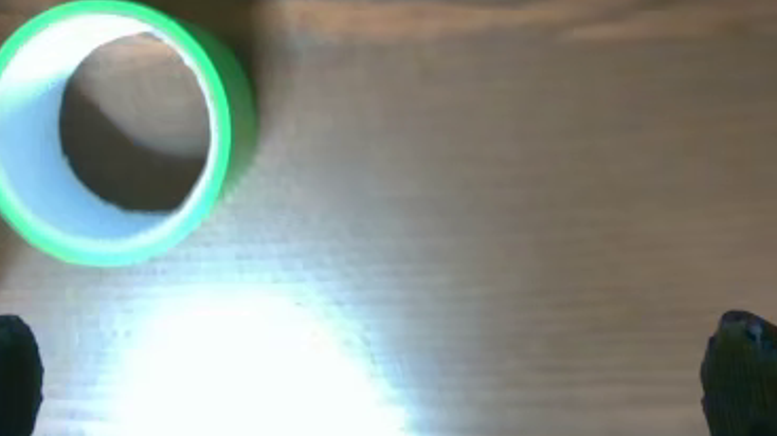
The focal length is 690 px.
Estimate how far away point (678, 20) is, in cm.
27.0
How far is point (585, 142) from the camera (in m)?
0.274
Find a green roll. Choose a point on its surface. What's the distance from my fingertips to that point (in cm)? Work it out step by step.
Where the fingertips would meet: at (362, 370), depth ≈ 9.5 cm
Green roll: at (89, 233), depth ≈ 24.5 cm
Forward = object depth − fingertip depth = 24.5 − 9.5 = 15.0 cm
Right of the fingertips ≈ -9.8 cm
Down from the fingertips ≈ 0.7 cm
Total distance = √(forward² + right² + down²) = √(15.0² + (-9.8)² + 0.7²) = 17.9 cm
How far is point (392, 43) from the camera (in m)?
0.274
